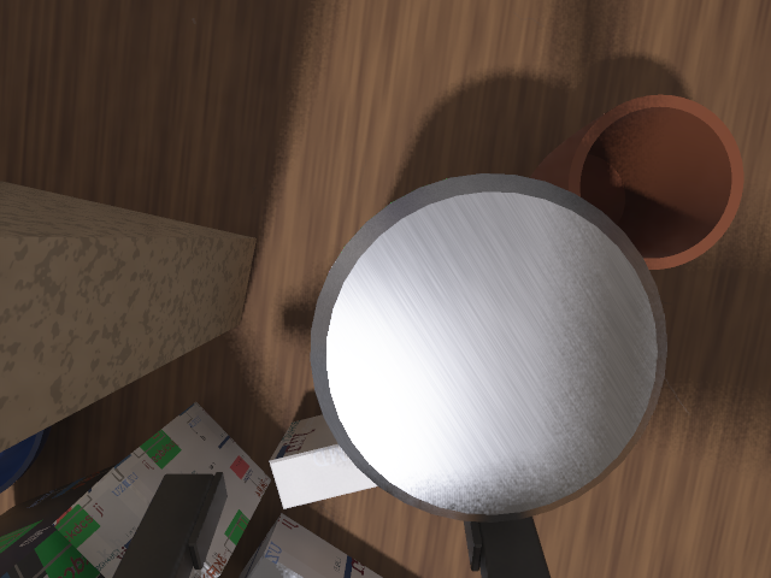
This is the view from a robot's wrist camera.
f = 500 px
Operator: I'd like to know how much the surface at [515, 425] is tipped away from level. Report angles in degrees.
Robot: 0
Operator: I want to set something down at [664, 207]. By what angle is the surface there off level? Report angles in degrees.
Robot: 88
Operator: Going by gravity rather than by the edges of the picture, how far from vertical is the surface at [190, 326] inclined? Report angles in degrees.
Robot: 0
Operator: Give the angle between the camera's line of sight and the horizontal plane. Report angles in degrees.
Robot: 84
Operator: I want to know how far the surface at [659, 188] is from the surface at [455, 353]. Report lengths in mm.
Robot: 120
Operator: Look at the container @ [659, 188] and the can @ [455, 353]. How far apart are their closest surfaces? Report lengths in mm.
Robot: 5
